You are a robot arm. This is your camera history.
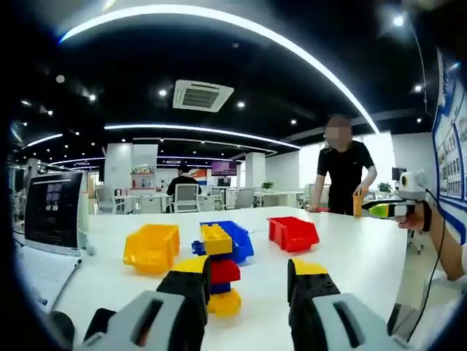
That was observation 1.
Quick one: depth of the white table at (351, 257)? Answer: 12.9 inches.
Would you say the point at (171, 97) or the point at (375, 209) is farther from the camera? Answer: The point at (171, 97).
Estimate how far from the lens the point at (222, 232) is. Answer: 7.9 inches.
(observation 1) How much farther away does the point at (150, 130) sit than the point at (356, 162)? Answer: 114.4 inches.
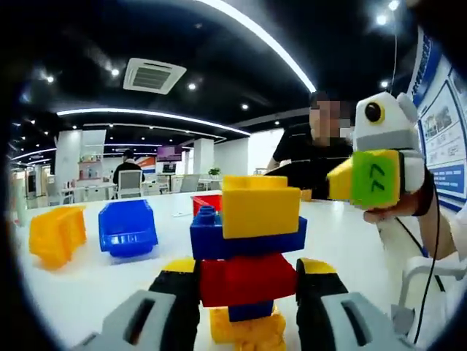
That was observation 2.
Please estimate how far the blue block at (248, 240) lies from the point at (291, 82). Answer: 135.3 inches.
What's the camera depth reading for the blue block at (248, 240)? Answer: 3.2 inches.
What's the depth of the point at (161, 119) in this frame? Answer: 153.4 inches.
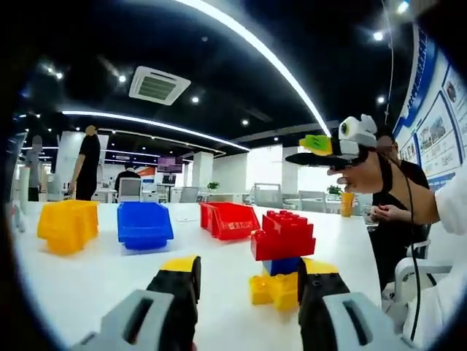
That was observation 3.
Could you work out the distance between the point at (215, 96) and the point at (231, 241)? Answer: 125.5 inches.
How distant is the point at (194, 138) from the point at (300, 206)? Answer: 171.3 inches.
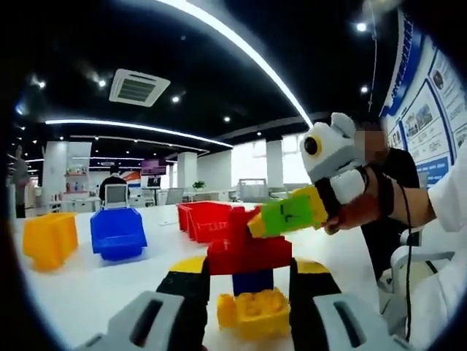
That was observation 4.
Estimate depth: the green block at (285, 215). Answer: 3.1 inches.
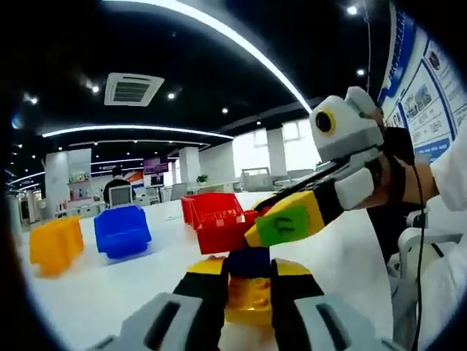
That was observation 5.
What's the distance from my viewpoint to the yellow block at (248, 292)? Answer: 3.4 inches.
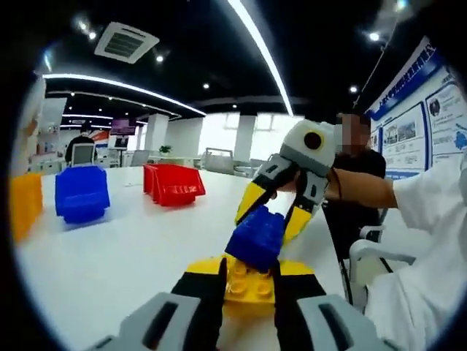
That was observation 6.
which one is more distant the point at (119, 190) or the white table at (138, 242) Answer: The point at (119, 190).
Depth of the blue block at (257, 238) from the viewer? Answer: 3.8 inches.
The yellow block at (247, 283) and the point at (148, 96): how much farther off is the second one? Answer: 129.5 inches.
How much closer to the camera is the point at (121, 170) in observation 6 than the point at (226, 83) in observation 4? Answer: 68.7 inches.
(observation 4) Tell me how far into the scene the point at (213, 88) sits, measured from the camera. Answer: 99.0 inches.
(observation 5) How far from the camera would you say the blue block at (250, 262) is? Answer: 4.0 inches.
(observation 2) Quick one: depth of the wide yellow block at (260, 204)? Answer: 3.0 inches.
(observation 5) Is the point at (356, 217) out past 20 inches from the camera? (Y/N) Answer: N.
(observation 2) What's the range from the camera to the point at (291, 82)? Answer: 99.5 inches.
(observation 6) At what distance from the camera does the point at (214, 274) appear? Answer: 3.1 inches.
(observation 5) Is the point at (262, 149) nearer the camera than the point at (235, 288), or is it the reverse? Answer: The point at (235, 288).
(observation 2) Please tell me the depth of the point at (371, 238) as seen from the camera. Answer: 10.4 inches.
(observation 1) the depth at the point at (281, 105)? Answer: 121.8 inches.
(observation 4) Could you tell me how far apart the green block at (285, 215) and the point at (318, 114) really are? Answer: 166.3 inches.
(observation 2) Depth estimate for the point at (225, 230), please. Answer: 2.9 inches.
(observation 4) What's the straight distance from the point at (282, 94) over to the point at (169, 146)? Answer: 169.8 inches.
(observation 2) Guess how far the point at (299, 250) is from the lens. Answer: 10.6 inches.
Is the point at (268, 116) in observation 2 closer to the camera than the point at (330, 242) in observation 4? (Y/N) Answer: N.
